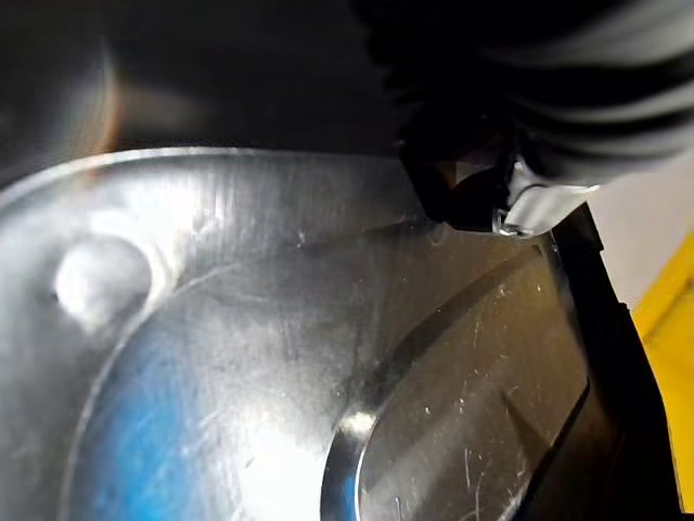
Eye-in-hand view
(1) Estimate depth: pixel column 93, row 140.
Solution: approximately 6.6 centimeters
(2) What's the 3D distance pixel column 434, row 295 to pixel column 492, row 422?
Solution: approximately 6.5 centimeters
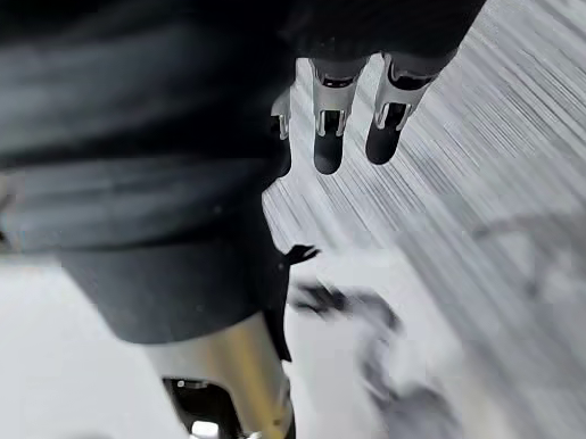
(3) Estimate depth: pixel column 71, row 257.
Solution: approximately 5.9 centimeters
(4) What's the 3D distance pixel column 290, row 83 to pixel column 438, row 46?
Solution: approximately 3.9 centimeters
